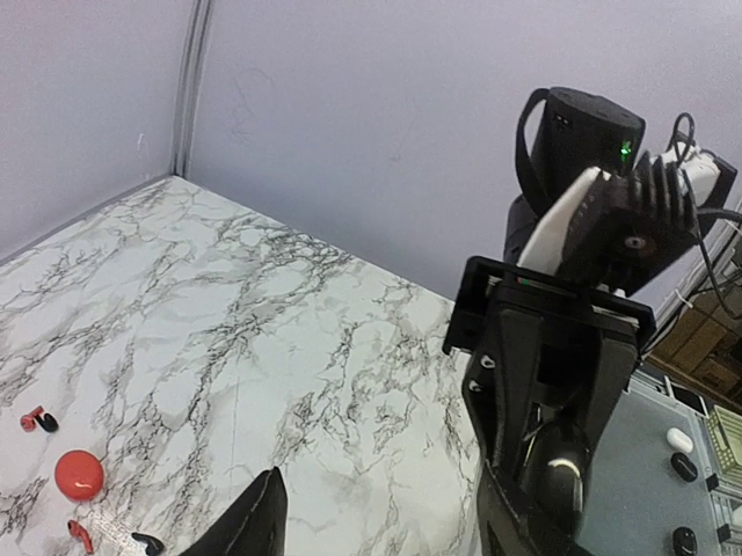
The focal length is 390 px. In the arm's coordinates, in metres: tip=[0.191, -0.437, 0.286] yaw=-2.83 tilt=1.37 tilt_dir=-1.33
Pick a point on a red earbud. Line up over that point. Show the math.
Red earbud: at (78, 532)
Where the gripper would land: below the picture
Gap right in the picture ≈ -0.181 m
Gap up in the picture ≈ 0.008 m
Picture right, in the arm's axes = (cos(yaw), sin(yaw)) = (cos(-2.83), sin(-2.83)) = (-0.952, -0.307)
Picture up, in the arm's axes = (-sin(yaw), cos(yaw)) = (0.307, -0.952)
Move = gap right · picture right + gap up · picture up = -0.181 · (-0.952, -0.307) + 0.008 · (0.307, -0.952) = (0.175, 0.048) m
New position = tip + move = (0.191, -0.437) + (0.175, 0.048) = (0.366, -0.389) m
Distance to move = √(0.175² + 0.048²) = 0.181 m
Lined up before the move (within 0.02 m)? 0.181 ≥ 0.02, so no
